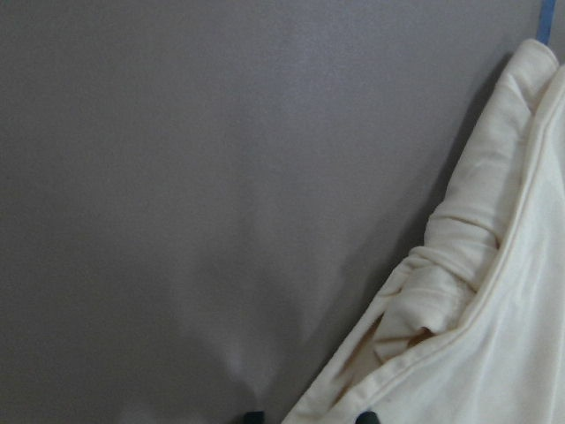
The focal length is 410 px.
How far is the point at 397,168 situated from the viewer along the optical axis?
0.184 meters

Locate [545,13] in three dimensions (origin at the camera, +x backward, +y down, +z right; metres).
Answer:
(-0.226, -0.111, 0.145)

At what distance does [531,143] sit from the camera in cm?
18.5

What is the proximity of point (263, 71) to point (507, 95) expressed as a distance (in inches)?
4.68

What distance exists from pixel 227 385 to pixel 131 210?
7.3 cm

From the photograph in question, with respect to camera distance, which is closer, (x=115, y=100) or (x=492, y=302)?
(x=115, y=100)

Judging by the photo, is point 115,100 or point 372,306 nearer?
point 115,100

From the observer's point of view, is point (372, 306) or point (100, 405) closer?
point (100, 405)

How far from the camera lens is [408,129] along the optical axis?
0.187 meters

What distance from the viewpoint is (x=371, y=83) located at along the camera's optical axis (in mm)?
179

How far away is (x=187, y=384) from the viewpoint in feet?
0.479

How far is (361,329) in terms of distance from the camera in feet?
0.547

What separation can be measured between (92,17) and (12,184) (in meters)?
0.060

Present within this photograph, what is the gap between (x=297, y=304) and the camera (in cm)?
16.4

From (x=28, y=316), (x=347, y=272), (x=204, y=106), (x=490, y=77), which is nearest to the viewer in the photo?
(x=28, y=316)

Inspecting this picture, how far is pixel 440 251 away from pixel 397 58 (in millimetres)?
87

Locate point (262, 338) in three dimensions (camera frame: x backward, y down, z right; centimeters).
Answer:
(-15.8, 4.8, -0.8)

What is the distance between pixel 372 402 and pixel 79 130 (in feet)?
0.452

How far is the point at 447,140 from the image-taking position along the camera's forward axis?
0.196m

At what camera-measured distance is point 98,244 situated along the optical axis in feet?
0.445

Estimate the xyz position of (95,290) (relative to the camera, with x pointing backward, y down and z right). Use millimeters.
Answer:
(-135, 25, -62)

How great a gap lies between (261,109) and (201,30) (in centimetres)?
3.5

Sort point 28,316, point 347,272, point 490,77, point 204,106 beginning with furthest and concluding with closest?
point 490,77 > point 347,272 > point 204,106 > point 28,316
